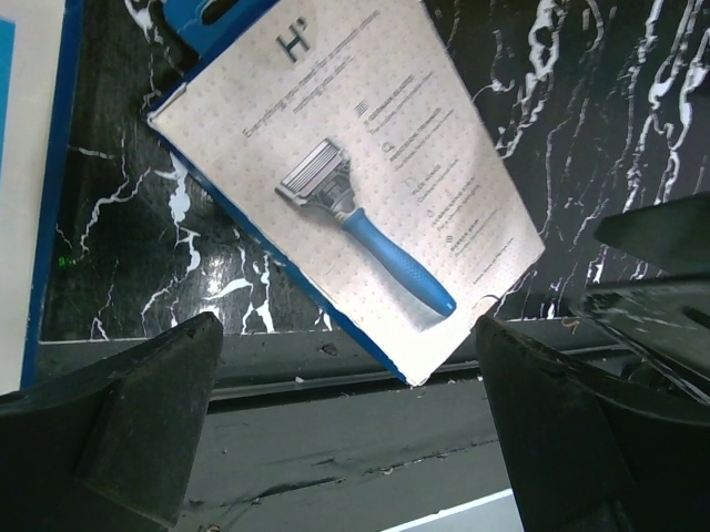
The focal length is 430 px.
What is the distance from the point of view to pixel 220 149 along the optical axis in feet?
0.51

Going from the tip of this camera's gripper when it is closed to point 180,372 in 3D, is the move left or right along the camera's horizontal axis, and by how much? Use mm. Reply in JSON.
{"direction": "left", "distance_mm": 44}

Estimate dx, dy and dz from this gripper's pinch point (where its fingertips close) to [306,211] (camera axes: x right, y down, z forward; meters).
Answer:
(-0.018, -0.043, 0.028)

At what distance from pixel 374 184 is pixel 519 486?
0.12 metres

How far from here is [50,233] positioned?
14.8 cm

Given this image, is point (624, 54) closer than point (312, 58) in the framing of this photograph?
No

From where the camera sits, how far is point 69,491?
6.9 cm

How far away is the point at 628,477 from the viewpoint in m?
0.07

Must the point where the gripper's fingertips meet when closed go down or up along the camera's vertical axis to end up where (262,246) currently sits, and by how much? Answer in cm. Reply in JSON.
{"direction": "up", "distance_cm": 3.0}

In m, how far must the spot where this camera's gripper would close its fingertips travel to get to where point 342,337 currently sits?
0.12

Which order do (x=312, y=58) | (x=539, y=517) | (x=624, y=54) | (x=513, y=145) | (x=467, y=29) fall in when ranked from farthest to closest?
(x=624, y=54) → (x=513, y=145) → (x=467, y=29) → (x=312, y=58) → (x=539, y=517)

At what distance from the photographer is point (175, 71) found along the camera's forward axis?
17.0cm

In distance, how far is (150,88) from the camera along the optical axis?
0.17m

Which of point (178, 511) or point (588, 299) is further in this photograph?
point (588, 299)

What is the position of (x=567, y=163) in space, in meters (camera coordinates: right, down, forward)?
(0.143, -0.072, 0.291)

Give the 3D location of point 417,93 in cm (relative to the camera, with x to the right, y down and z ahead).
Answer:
(2.6, -7.5, 18.3)

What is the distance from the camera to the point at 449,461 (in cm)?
32.5

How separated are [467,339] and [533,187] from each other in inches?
4.41

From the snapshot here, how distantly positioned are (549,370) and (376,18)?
5.62 inches

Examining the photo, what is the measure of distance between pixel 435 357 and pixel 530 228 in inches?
3.55

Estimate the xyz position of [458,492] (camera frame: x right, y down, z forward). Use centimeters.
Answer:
(8.2, 17.8, 34.3)

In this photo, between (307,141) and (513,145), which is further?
(513,145)

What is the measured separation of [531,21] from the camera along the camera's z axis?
0.24 metres

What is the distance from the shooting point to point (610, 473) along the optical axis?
73mm

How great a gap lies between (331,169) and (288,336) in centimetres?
11.3

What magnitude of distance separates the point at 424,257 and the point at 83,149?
15.1 centimetres

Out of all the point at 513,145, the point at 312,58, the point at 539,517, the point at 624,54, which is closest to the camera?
the point at 539,517
